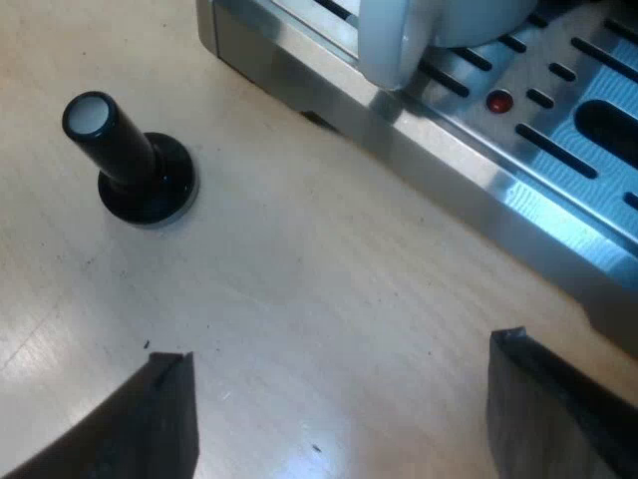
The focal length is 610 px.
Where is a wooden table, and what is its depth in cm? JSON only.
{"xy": [299, 299], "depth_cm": 29.6}
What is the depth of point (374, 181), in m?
0.31
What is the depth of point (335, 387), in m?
0.28
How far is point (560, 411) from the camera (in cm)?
8.8
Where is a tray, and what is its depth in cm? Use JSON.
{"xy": [518, 190], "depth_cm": 24.7}
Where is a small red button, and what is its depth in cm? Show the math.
Location: (498, 101)
Opposite edges: (485, 101), (513, 101)
Span in the image = 513 - 485 = 28 px
Physical span ≈ 1.1 cm
Depth = focal length * physical span / span in the image = 610 * 1.1 / 28 = 24.0 cm
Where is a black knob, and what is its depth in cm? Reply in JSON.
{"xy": [125, 160], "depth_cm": 27.9}
